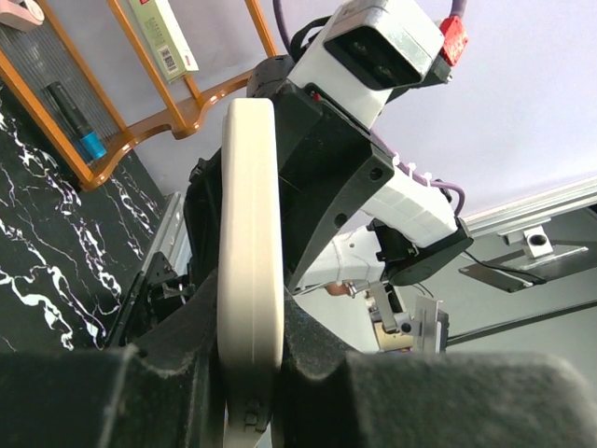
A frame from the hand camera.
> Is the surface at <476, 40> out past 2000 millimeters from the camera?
no
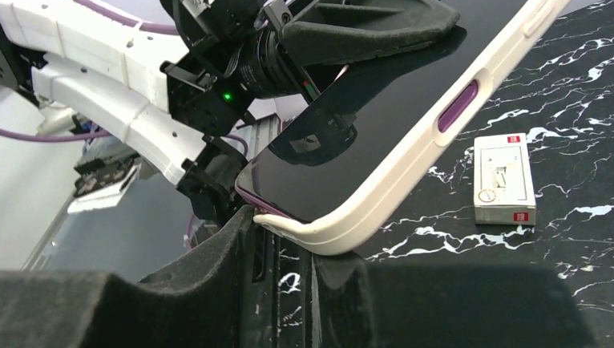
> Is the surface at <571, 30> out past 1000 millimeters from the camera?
no
